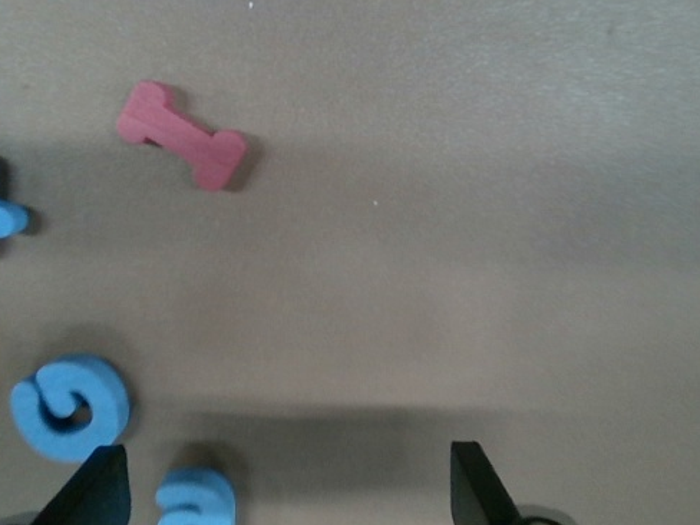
estimated depth of the spot at pixel column 316, row 423: 16.9 centimetres
nearer of the spot at pixel column 19, row 180 and the spot at pixel column 246, row 522: the spot at pixel column 19, row 180
dist the spot at pixel column 145, row 464 to the spot at pixel column 246, row 522: 3.7 centimetres
farther target (the spot at pixel column 656, row 453, the spot at pixel column 674, row 39): the spot at pixel column 656, row 453
the spot at pixel column 106, row 235 z distance from camera: 15.5 centimetres
the spot at pixel column 316, row 423 → the spot at pixel column 674, row 39 length: 14.5 centimetres
